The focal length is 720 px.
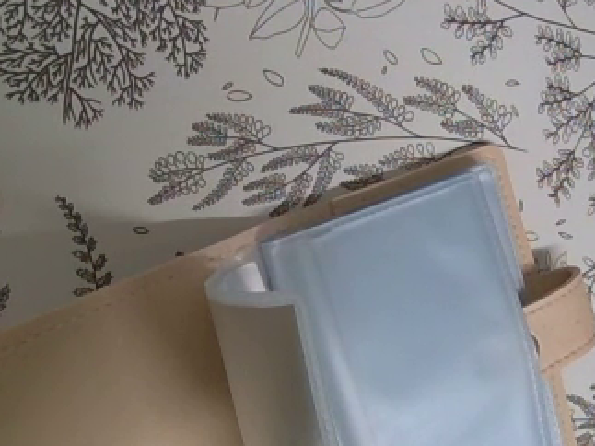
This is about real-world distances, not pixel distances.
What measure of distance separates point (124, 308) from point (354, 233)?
59 mm

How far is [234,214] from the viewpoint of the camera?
0.171 m

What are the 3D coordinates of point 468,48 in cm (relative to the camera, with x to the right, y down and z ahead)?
(4.8, -4.8, 20.3)

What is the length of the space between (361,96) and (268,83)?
1.04 inches

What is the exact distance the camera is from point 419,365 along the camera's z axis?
180mm

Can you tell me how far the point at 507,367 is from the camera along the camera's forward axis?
19.0 centimetres

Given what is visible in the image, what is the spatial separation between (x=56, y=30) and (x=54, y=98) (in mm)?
14

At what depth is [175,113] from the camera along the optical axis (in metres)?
0.166

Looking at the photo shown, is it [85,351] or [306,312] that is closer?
[85,351]

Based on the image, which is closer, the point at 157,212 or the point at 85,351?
the point at 85,351

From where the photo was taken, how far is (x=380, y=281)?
0.576 feet

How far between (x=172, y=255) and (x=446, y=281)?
0.069 meters

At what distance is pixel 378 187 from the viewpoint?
18.4cm

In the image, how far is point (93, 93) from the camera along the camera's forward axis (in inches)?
6.22

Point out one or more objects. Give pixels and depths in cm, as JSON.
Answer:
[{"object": "open card holder", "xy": [59, 410], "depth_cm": 13.0}]

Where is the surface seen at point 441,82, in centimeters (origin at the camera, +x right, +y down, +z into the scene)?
(3.9, -3.8, 19.9)

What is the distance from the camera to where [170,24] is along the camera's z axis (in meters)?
0.166

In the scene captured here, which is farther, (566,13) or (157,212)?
(566,13)
